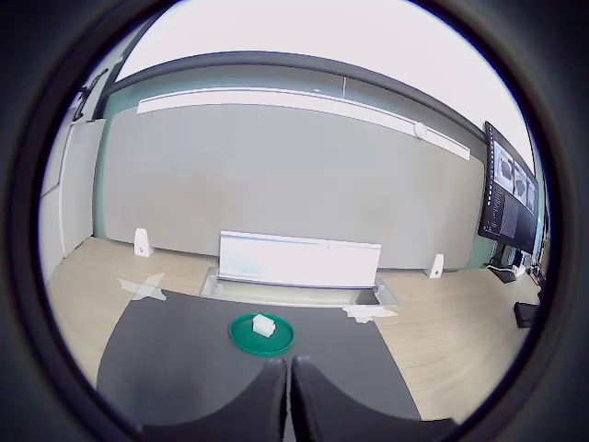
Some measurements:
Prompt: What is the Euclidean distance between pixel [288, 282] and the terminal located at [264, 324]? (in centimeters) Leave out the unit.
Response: 17.2

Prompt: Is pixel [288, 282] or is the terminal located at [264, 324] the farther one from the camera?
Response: pixel [288, 282]

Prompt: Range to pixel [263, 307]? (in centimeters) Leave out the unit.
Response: 38.6

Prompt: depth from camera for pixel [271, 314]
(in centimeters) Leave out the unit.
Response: 35.7

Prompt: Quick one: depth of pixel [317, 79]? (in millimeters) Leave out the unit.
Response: 434

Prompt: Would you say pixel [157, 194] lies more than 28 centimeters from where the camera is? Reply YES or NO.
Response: YES

